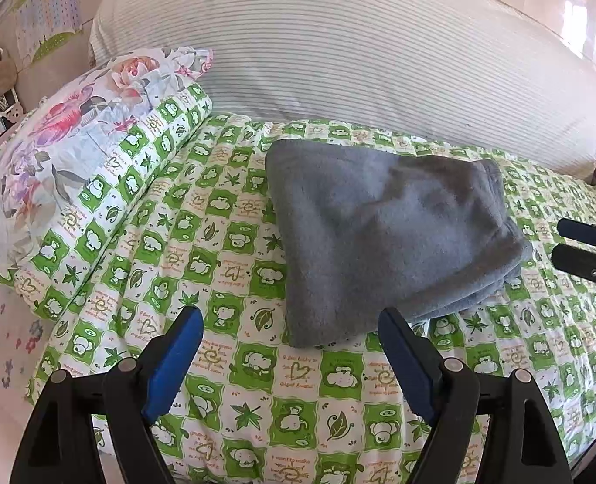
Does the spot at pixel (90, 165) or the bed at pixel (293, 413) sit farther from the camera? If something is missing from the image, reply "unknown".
Of the spot at pixel (90, 165) and the bed at pixel (293, 413), the one farther from the camera is the spot at pixel (90, 165).
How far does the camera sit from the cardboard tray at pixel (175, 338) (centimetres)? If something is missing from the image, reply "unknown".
unknown
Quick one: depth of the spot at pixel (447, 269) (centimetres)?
The range from the camera to the spot at pixel (447, 269) is 23.5 centimetres.
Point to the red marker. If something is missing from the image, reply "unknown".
unknown
